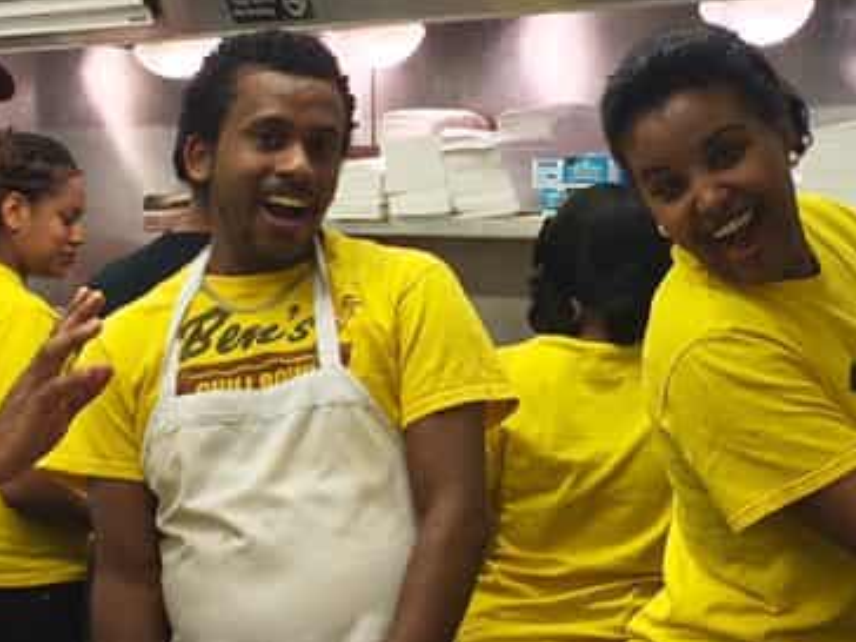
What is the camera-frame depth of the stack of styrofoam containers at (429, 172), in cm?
422.3
